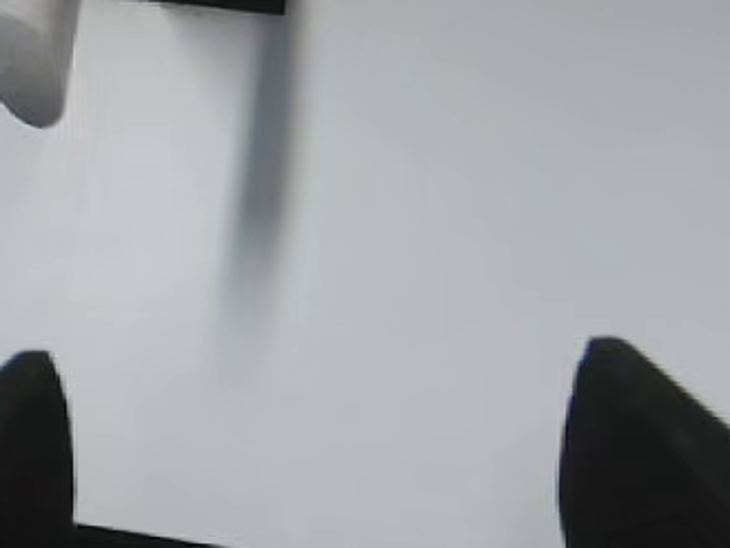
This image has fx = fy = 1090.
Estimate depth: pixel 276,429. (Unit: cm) 37.0 centimeters
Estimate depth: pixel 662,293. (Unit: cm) 37.3 centimeters
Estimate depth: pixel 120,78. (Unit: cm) 38.6 centimeters
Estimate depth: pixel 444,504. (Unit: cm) 36.6 centimeters
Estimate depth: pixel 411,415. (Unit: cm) 37.0 centimeters
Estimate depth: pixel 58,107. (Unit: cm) 25.0 centimeters
